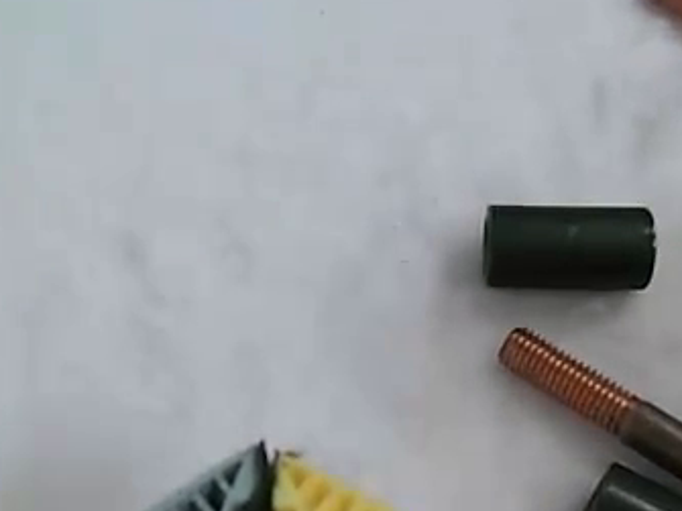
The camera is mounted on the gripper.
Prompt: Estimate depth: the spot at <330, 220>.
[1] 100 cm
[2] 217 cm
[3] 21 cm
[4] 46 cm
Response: [3] 21 cm

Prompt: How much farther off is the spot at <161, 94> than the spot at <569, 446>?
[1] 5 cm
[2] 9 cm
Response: [1] 5 cm

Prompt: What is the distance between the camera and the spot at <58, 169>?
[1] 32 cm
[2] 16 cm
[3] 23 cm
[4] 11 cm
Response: [3] 23 cm

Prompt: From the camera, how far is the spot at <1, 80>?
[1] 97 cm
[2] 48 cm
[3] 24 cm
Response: [3] 24 cm

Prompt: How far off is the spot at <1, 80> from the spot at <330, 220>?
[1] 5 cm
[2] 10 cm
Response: [2] 10 cm

